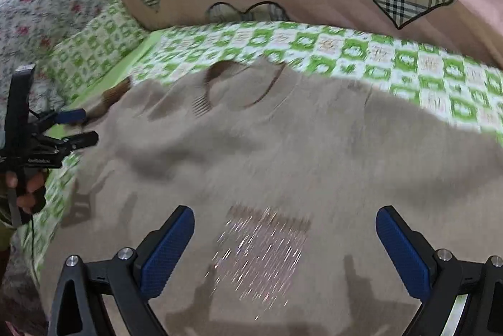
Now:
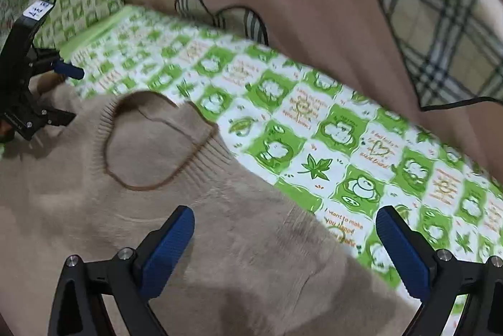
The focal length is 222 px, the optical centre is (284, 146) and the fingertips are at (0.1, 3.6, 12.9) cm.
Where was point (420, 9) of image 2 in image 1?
out of view
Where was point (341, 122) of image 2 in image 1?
[353, 46]
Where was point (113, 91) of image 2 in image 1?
[190, 73]
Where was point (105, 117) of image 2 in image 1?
[197, 84]
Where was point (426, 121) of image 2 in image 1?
[404, 33]
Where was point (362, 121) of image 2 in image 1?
[365, 42]
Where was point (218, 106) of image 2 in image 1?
[277, 57]
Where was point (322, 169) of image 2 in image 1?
[351, 69]
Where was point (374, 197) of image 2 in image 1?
[386, 75]
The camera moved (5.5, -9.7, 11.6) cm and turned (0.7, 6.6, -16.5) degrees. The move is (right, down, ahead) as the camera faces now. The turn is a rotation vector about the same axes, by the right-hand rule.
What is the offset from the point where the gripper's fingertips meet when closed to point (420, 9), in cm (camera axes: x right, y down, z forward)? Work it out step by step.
In image 1: out of view, so can't triangulate
Depth ~ 13.1 cm
Right of the camera ~ 11.2 cm
Down from the camera ~ -11.3 cm
From the fingertips = (right, down, depth) - fingertips = (11.2, -11.3, 13.1) - (0.1, 3.6, 12.9) = (11.1, -14.9, 0.2) cm
Between the fingers? no
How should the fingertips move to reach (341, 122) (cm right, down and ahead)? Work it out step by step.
In image 1: (353, 46)
Lens distortion: too large to triangulate
Depth ~ 20.8 cm
Right of the camera ~ 5.5 cm
Down from the camera ~ -2.4 cm
From the fingertips = (right, down, depth) - fingertips = (5.5, -2.4, 20.8) - (0.1, 3.6, 12.9) = (5.4, -6.0, 7.9) cm
Between the fingers? no
